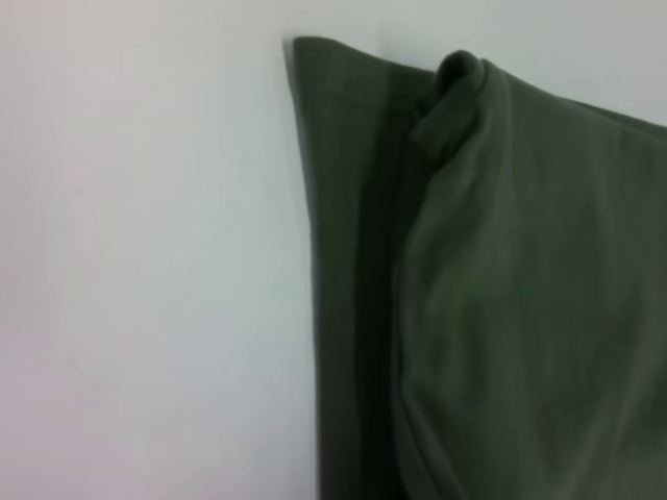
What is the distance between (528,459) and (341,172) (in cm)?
12.9

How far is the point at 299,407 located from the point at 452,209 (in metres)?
0.090

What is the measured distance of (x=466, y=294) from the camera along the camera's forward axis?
0.787 feet

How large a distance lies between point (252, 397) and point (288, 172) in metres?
0.077

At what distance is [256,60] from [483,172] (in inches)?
3.57

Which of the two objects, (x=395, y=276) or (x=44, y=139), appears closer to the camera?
(x=44, y=139)

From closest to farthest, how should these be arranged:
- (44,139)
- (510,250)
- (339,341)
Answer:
(44,139)
(339,341)
(510,250)

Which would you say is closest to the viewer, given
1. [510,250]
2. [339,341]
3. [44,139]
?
[44,139]

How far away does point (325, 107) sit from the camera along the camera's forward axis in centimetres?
23.1

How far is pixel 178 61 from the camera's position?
8.12 inches

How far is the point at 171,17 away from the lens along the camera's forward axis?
20.8 centimetres

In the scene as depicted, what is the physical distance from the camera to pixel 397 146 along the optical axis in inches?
9.71

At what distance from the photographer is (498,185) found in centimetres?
24.2

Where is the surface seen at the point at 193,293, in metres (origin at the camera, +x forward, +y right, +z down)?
(0.195, -0.041, 0.012)

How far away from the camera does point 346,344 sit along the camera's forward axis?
220 mm

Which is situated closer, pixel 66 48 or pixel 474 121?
pixel 66 48

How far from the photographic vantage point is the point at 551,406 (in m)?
0.256

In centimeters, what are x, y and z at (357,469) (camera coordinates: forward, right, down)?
(21.4, 1.1, 7.2)

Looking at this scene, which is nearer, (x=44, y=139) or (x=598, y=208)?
(x=44, y=139)

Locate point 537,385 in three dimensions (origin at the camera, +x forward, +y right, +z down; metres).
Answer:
(0.254, 0.084, 0.053)

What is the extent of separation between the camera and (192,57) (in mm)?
209

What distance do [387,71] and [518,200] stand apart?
7.4cm

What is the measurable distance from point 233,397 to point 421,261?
83 millimetres
